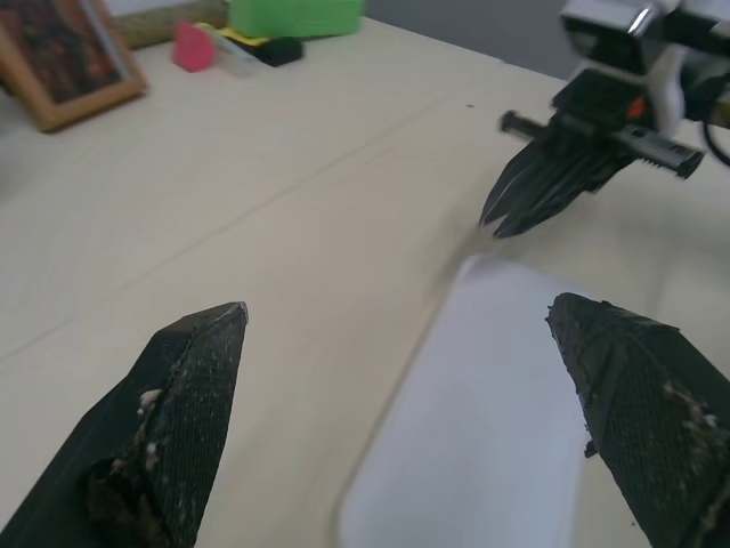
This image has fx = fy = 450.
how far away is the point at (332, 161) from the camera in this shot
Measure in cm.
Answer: 45.0 centimeters.
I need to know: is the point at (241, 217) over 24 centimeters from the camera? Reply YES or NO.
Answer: YES.
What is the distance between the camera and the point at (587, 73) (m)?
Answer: 0.271 meters.
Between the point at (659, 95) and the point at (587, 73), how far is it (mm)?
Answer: 42 millimeters.
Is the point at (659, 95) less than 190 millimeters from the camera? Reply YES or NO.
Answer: NO.
